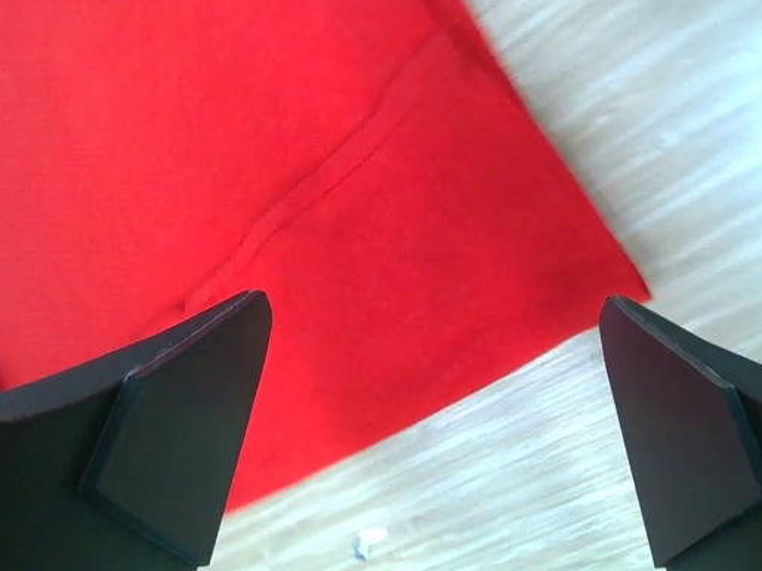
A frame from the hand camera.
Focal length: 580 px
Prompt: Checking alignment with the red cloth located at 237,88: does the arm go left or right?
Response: Left

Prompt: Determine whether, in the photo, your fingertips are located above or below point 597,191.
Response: Below

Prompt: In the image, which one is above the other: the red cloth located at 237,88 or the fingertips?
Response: The red cloth located at 237,88

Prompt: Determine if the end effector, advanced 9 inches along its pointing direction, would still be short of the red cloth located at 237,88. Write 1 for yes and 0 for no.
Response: 0

